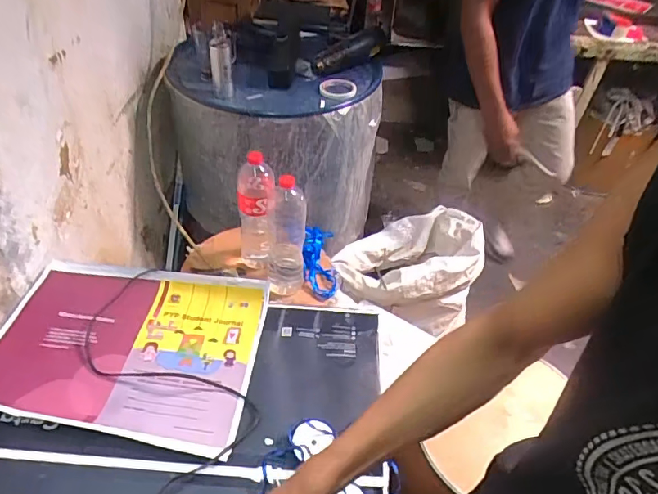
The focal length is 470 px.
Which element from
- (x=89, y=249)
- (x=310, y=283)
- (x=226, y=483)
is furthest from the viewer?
(x=310, y=283)

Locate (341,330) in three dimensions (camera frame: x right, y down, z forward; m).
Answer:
(0.021, 0.141, 0.791)

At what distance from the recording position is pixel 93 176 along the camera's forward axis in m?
1.022

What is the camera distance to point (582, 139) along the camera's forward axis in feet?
8.448

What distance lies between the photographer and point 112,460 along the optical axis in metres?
0.631

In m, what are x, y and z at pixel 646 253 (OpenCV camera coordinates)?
(0.182, 0.004, 0.270)

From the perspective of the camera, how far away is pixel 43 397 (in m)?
0.667

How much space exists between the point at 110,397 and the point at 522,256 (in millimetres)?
2021

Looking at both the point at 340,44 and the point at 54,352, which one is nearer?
the point at 54,352

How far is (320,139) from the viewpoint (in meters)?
1.159

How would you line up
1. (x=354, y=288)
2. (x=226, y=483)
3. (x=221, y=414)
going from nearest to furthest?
(x=226, y=483) < (x=221, y=414) < (x=354, y=288)

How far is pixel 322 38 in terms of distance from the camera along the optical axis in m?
1.365

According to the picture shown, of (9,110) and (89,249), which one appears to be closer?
(9,110)

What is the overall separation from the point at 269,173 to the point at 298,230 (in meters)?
0.140

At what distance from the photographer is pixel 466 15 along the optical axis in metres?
1.660

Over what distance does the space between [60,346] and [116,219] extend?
0.460 metres

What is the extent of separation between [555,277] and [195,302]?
1.982ft

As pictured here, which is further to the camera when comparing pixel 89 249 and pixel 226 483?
pixel 89 249

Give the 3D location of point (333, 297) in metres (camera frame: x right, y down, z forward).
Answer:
(0.011, 0.123, 1.151)

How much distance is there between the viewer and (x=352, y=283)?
1.293 metres

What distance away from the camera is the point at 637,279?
28.2 centimetres

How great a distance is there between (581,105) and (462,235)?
57.61 inches

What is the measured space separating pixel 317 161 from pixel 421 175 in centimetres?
150.5
